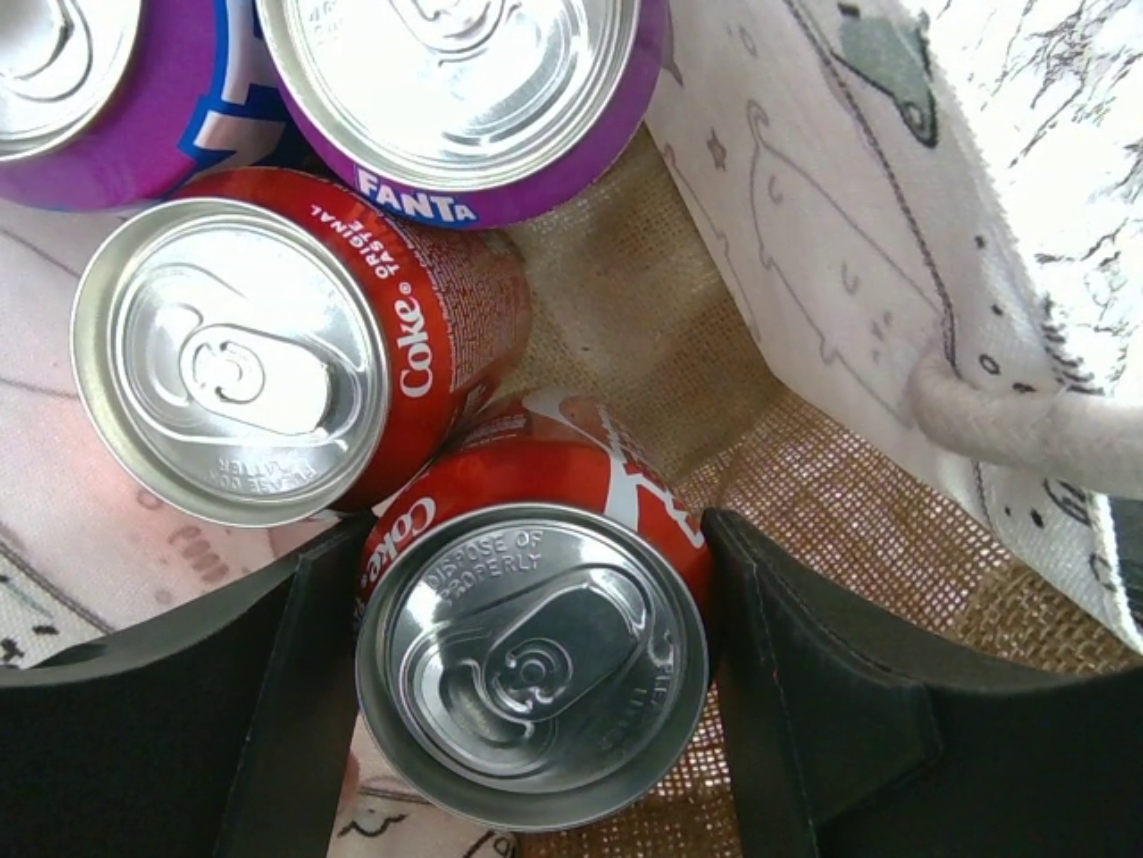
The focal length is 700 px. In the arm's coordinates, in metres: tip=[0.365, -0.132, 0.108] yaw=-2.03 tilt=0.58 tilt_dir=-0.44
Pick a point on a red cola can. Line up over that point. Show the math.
Red cola can: at (533, 585)
Where the gripper would land: (544, 525)
Error right in the image: about 0.001 m
Error up in the image: about 0.012 m, ignoring height (the point only appears below the landing spot because of the viewpoint)
Image right, in the arm's axes = (cos(yaw), sin(yaw)) = (cos(-2.03), sin(-2.03)) = (-0.443, -0.896)
Image up, in the arm's axes = (-sin(yaw), cos(yaw)) = (0.896, -0.443)
Move = error right * image right + error up * image up = 0.001 * (-0.443, -0.896) + 0.012 * (0.896, -0.443) = (0.010, -0.006) m
New position = tip + move = (0.365, -0.132) + (0.010, -0.006) = (0.375, -0.138) m
Distance to move = sqrt(0.010^2 + (-0.006)^2) = 0.012 m
Lined up to begin with (within 0.02 m)? 0.012 < 0.02, so yes
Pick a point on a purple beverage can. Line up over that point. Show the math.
Purple beverage can: at (467, 115)
Where the gripper would land: (544, 525)
Error right in the image: about -0.009 m
Error up in the image: about 0.077 m
Image right, in the arm's axes = (cos(yaw), sin(yaw)) = (cos(-2.03), sin(-2.03)) = (-0.443, -0.896)
Image up, in the arm's axes = (-sin(yaw), cos(yaw)) = (0.896, -0.443)
Move = error right * image right + error up * image up = -0.009 * (-0.443, -0.896) + 0.077 * (0.896, -0.443) = (0.073, -0.026) m
New position = tip + move = (0.365, -0.132) + (0.073, -0.026) = (0.438, -0.158) m
Distance to move = sqrt(0.073^2 + (-0.026)^2) = 0.077 m
Lined up to begin with (within 0.02 m)? 0.077 >= 0.02, so no
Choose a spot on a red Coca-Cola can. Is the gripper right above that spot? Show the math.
Red Coca-Cola can: at (283, 347)
Where the gripper would land: (544, 525)
Error right in the image: about -0.041 m
Error up in the image: about 0.042 m
Image right, in the arm's axes = (cos(yaw), sin(yaw)) = (cos(-2.03), sin(-2.03)) = (-0.443, -0.896)
Image up, in the arm's axes = (-sin(yaw), cos(yaw)) = (0.896, -0.443)
Move = error right * image right + error up * image up = -0.041 * (-0.443, -0.896) + 0.042 * (0.896, -0.443) = (0.056, 0.018) m
New position = tip + move = (0.365, -0.132) + (0.056, 0.018) = (0.421, -0.114) m
Distance to move = sqrt(0.056^2 + 0.018^2) = 0.059 m
Lined up (within 0.02 m)? 0.059 >= 0.02, so no
